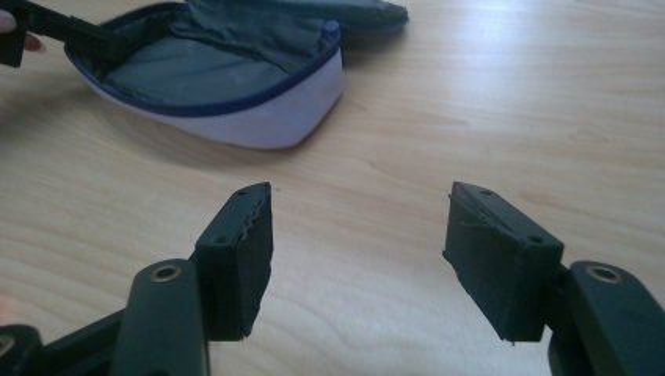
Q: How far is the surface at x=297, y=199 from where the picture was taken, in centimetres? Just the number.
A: 21.1
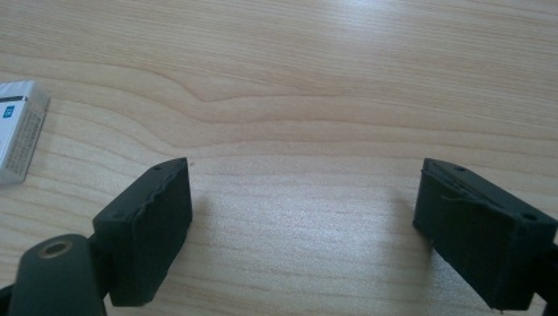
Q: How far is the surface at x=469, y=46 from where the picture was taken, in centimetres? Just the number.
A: 14.4
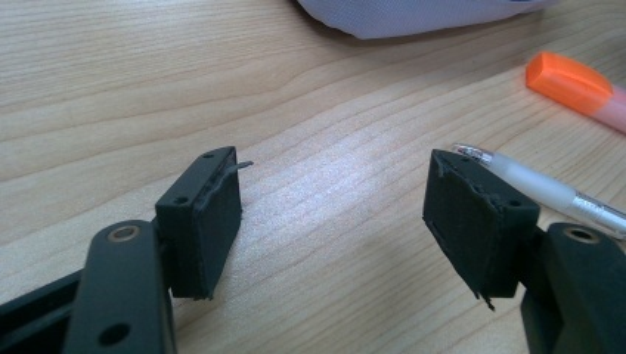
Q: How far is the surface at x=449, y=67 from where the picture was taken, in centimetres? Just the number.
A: 17.5
